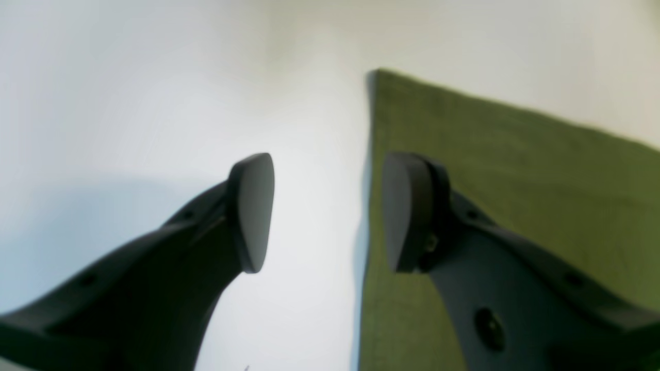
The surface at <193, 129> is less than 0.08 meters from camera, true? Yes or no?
No
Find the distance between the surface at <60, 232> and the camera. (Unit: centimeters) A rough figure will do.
16 centimeters
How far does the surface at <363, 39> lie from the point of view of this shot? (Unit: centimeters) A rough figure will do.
22 centimeters
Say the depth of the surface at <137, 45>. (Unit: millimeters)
190 millimeters
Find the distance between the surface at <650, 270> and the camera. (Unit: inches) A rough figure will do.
9 inches
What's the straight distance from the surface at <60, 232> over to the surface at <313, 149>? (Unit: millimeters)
158 millimeters
